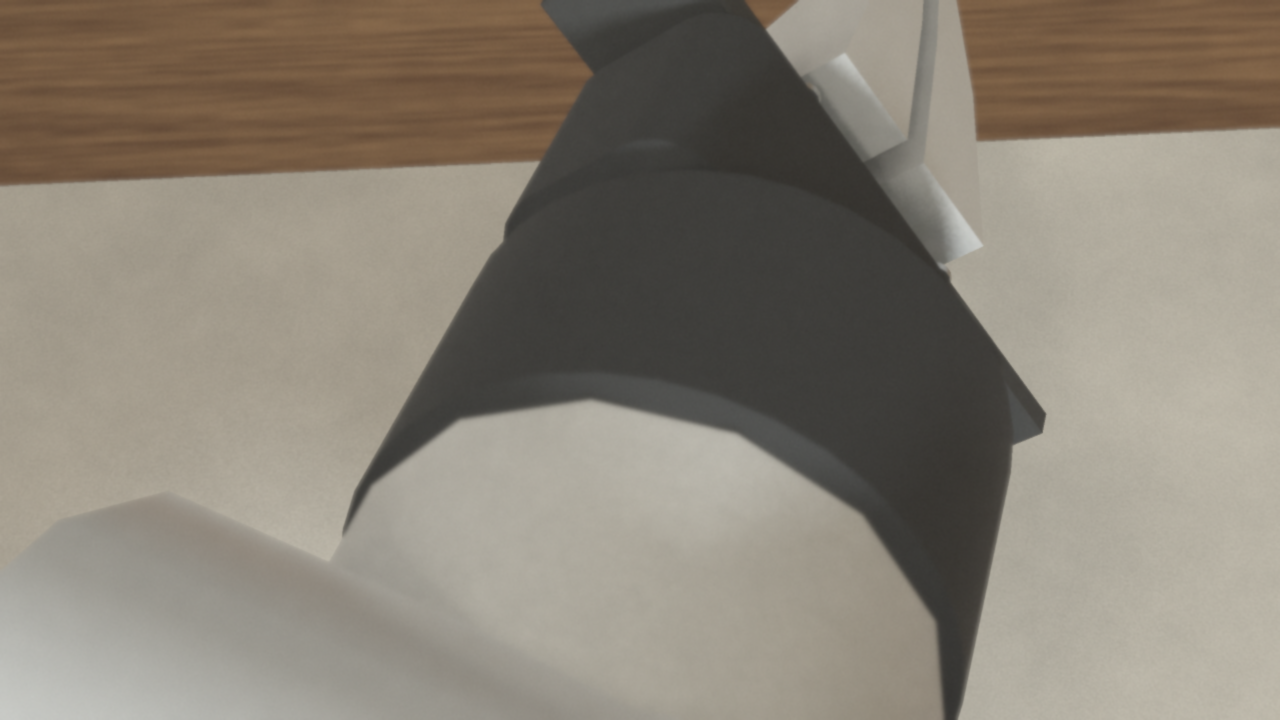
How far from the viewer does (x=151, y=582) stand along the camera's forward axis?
19.2 cm

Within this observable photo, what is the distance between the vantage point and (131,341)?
0.51 metres

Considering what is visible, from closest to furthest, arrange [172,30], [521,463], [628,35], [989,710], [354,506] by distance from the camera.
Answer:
[521,463], [354,506], [628,35], [989,710], [172,30]

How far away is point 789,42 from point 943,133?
29 millimetres

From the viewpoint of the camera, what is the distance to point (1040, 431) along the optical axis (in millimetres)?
339

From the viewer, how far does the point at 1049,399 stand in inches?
19.97

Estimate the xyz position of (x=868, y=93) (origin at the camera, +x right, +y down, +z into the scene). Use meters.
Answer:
(0.032, -0.038, 0.319)

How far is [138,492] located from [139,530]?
29.8 centimetres

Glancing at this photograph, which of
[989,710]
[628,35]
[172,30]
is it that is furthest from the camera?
[172,30]

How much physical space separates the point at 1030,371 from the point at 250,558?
0.33 m

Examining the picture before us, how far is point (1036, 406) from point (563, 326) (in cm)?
11.6

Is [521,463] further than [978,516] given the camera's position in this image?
No

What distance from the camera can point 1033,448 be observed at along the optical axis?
50.0 centimetres

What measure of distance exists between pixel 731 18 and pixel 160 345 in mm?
245

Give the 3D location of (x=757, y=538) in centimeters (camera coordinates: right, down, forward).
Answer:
(1.2, 1.8, 22.6)

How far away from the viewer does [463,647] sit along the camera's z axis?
202 millimetres

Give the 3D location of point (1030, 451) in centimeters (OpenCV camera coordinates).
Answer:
(8.7, 2.0, 50.0)

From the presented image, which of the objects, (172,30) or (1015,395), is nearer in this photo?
(1015,395)

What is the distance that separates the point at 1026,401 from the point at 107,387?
0.24 m

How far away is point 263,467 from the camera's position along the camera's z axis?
19.53 inches

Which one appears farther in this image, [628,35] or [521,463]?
[628,35]

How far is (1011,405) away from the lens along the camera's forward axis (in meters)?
0.34

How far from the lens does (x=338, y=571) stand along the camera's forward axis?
0.21 metres
